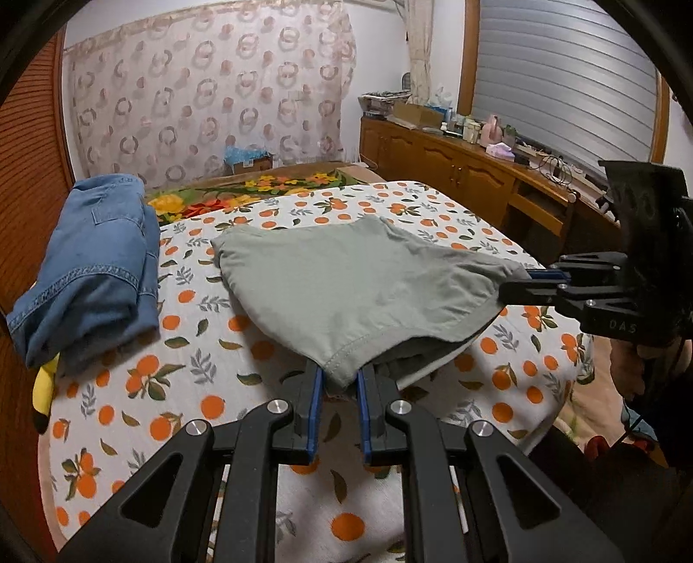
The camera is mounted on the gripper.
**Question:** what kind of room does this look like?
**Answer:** a bedroom

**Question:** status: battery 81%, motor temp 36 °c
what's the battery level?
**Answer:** it's at 81%

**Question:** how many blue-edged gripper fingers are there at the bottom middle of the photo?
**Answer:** there are two of them.

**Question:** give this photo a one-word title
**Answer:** laundry

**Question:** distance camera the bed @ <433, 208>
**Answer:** around 452 mm

